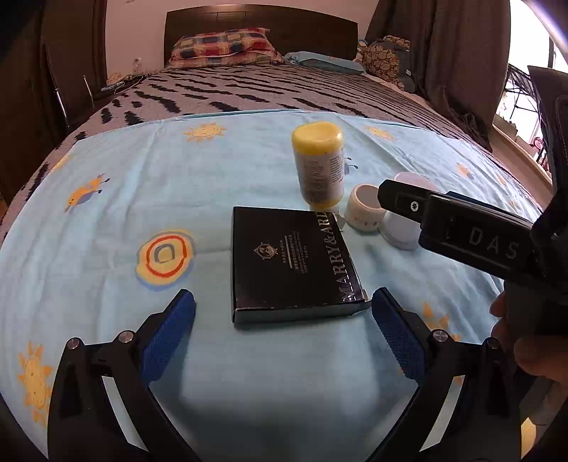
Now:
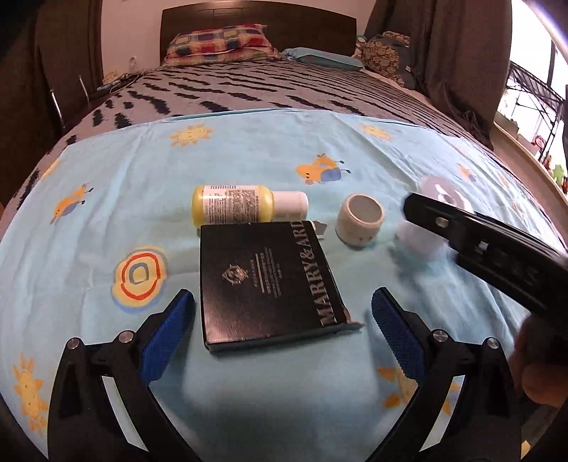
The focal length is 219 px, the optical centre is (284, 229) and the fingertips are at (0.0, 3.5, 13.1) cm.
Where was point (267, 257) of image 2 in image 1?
[295, 239]
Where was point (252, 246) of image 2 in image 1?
[281, 229]
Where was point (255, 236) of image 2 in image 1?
[284, 220]
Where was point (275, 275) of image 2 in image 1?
[302, 255]
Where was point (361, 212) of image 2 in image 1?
[367, 200]
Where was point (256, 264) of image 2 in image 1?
[285, 244]
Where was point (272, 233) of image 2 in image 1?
[299, 219]
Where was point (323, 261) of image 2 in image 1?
[344, 248]
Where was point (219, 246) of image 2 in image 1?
[251, 226]
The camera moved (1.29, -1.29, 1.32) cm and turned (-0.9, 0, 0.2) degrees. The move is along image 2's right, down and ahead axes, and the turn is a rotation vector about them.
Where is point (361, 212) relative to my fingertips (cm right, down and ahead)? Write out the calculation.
Match in image 1: (367, 200)
Lens distortion: small
Without the rotation = (367, 200) rotated by (0.9, 0, -0.2) degrees = (367, 196)
Shift in y = 196 - 212 = -16 px
Pixels from centre = 196 - 229 = -33 px
Depth = (focal length · move down - pixels from centre · move ahead) / shift = (219 · (-1.29) - (-33) · 1.32) / (-16) = (-282.51 - (-43.56)) / (-16) = -238.95 / (-16) = 14.9 cm
Right of the camera ≈ 5.5 cm
Down from the camera ≈ -1.2 cm
From the fingertips = (right, down, depth) - fingertips = (5.5, -1.2, 14.9) - (0.0, 3.5, 13.1) = (5.5, -4.7, 1.8) cm
Between the fingers? no
